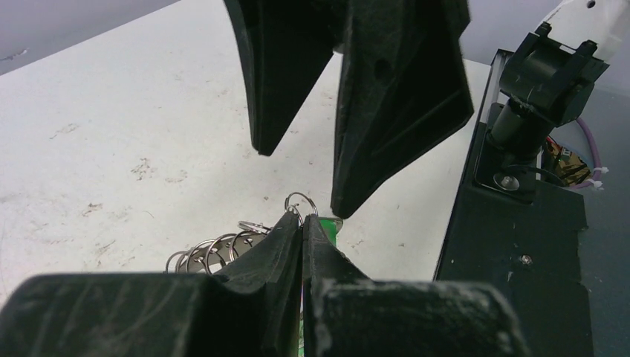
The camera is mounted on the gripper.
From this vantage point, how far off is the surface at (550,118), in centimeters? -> Approximately 35.5 centimeters.
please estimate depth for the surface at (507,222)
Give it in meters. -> The depth is 0.358 meters.
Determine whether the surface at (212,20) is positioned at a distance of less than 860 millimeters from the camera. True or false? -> True
